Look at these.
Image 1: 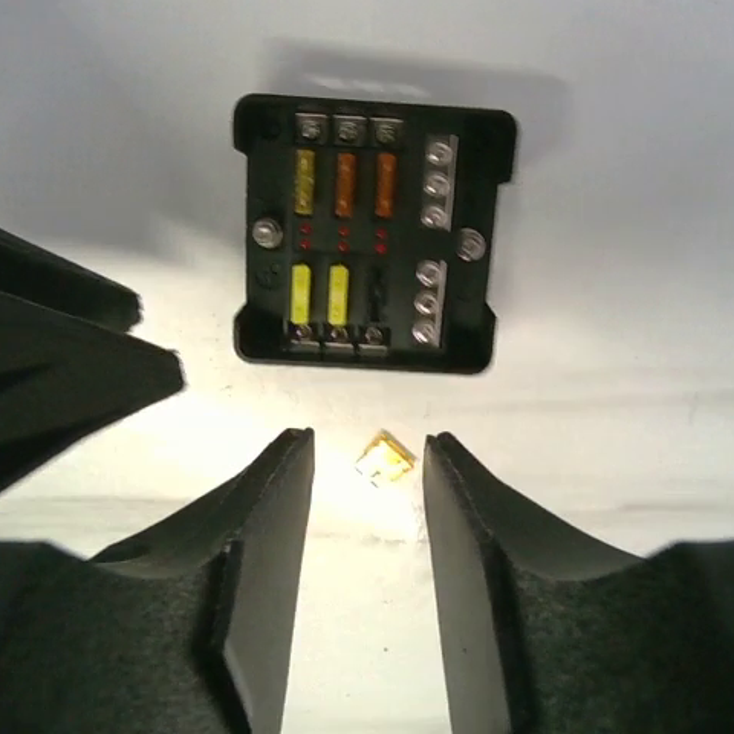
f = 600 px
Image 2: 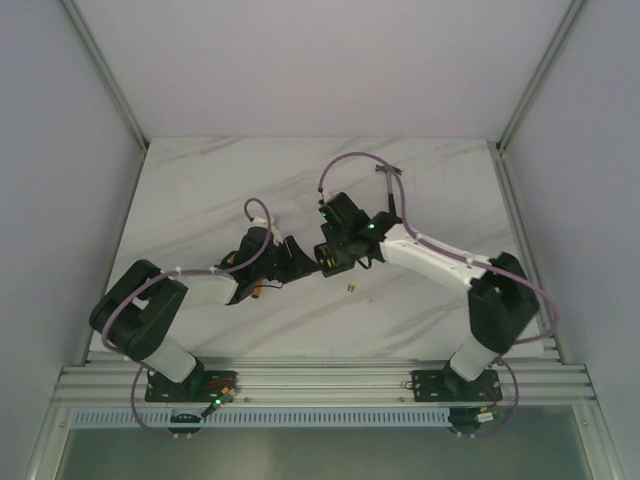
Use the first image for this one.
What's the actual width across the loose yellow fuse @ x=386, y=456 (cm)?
1.9 cm or so.

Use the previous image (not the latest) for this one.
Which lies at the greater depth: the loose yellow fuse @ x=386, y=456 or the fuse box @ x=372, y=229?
The loose yellow fuse sits farther back.

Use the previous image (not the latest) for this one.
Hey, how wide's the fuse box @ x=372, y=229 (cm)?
8.0 cm or so.

